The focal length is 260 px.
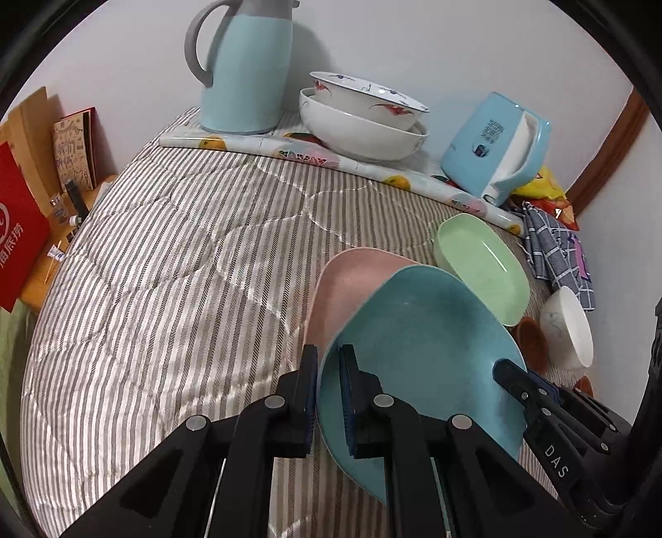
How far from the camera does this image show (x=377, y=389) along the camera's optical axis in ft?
0.280

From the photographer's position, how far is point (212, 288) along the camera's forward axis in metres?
0.185

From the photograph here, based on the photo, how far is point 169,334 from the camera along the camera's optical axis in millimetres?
157

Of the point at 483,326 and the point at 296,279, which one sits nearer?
the point at 483,326

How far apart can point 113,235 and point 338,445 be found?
0.261 meters

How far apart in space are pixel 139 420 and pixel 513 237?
56.2cm

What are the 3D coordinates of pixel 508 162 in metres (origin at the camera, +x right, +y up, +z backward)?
(0.286, 0.199, -0.288)

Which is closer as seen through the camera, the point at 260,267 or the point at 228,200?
the point at 260,267

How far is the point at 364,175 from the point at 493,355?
0.839 feet

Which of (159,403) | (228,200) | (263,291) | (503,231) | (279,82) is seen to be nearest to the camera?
(159,403)

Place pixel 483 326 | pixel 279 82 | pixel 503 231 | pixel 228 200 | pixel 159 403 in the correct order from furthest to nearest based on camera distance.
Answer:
1. pixel 503 231
2. pixel 279 82
3. pixel 228 200
4. pixel 483 326
5. pixel 159 403

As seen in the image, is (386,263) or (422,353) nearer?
(422,353)

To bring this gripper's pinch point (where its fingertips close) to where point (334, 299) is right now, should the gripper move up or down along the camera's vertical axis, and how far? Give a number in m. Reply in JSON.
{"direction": "up", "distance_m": 0.026}

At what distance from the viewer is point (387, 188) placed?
1.027 feet

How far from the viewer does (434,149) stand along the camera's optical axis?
442 mm

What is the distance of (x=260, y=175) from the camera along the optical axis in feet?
0.872

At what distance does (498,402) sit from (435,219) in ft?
0.807

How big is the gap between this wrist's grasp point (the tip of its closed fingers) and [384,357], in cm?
3.9

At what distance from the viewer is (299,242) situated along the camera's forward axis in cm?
23.0

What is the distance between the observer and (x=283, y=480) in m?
0.128

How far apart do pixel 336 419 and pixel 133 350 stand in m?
0.150

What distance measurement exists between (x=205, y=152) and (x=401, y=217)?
26.3 centimetres

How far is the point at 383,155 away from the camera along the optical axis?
0.291 metres

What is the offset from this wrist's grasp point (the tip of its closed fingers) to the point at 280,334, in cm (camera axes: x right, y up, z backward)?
(-3.4, 0.1, -5.2)

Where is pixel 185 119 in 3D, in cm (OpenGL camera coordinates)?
(-23.4, 28.0, -30.4)

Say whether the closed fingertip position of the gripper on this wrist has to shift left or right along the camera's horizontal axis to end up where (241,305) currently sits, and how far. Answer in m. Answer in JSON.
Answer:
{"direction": "left", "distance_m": 0.065}

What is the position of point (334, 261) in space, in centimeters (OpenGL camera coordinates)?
(0.5, 2.1, -19.5)
